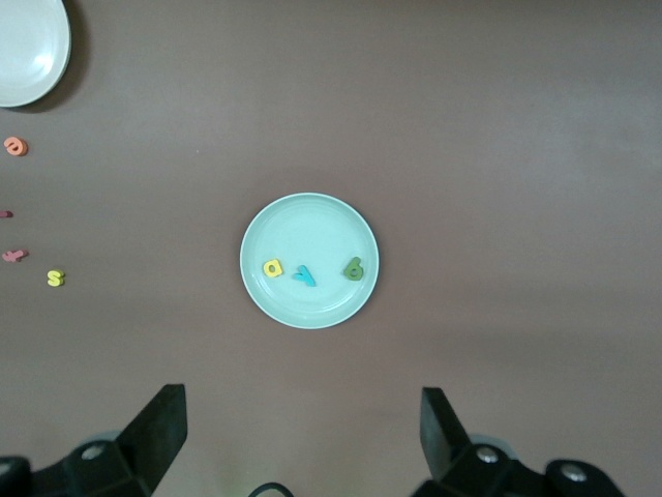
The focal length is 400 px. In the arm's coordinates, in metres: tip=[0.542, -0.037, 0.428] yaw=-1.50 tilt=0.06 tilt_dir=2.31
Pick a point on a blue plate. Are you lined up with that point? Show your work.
Blue plate: pixel (308, 259)
Where the gripper would land: (337, 245)
Error right in the picture ≈ -0.044 m
Error up in the picture ≈ -0.020 m
Picture right, in the arm's axes = (cos(yaw), sin(yaw)) = (cos(-1.50), sin(-1.50)) = (0.071, -0.997)
Picture up, in the arm's axes = (-sin(yaw), cos(yaw)) = (0.997, 0.071)
Move = error right × picture right + error up × picture up = -0.044 × (0.071, -0.997) + (-0.020) × (0.997, 0.071) = (-0.023, 0.042) m
New position = tip + move = (0.542, -0.037) + (-0.023, 0.042) = (0.519, 0.005) m
Distance to move = √((-0.023)² + 0.042²) = 0.048 m
Lined up (within 0.02 m)? 0.048 ≥ 0.02, so no
